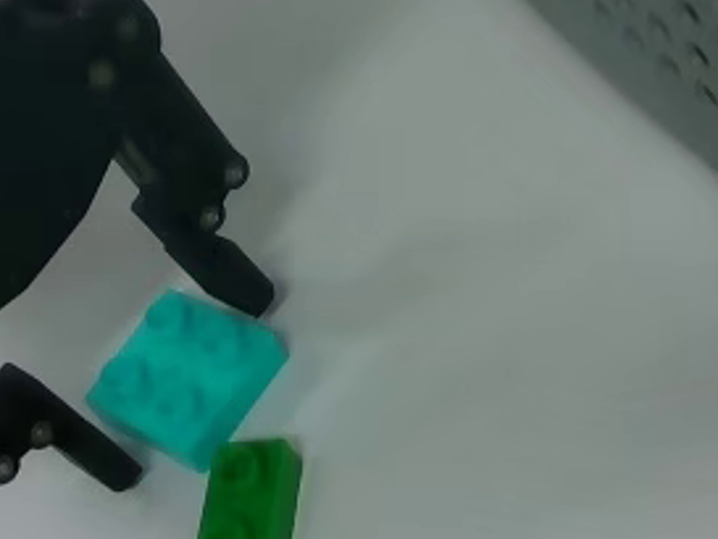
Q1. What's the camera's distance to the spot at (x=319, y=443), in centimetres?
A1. I'd say 31.5 cm.

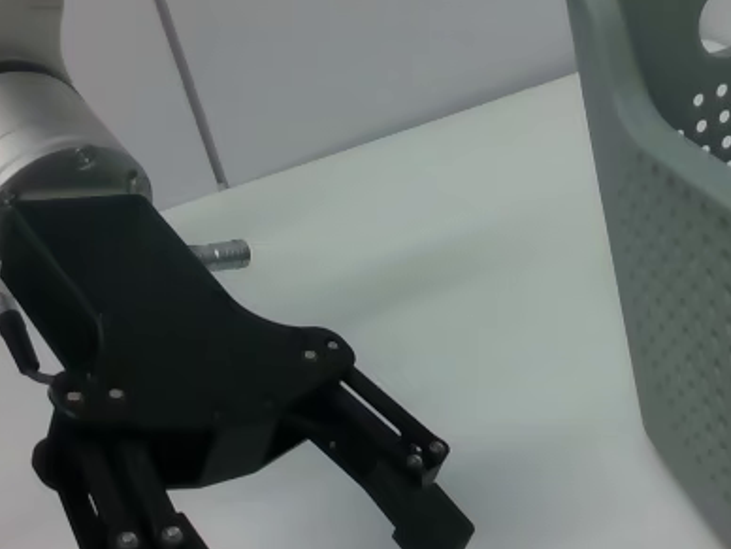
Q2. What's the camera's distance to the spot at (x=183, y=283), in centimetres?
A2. I'd say 32.6 cm.

